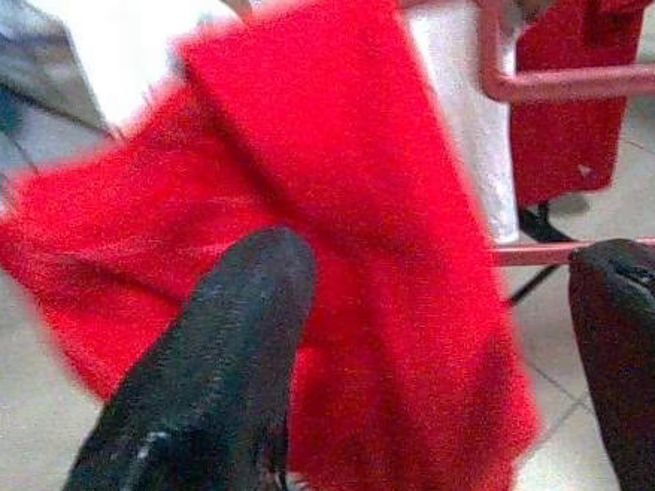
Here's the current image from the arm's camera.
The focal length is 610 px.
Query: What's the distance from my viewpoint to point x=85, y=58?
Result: about 0.405 metres
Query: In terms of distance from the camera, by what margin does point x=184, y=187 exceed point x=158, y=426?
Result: about 0.120 metres
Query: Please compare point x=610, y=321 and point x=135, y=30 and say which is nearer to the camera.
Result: point x=610, y=321
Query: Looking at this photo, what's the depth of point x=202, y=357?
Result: about 0.068 metres
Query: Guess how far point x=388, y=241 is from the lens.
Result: about 0.163 metres
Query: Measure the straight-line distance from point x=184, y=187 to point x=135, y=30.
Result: about 0.277 metres
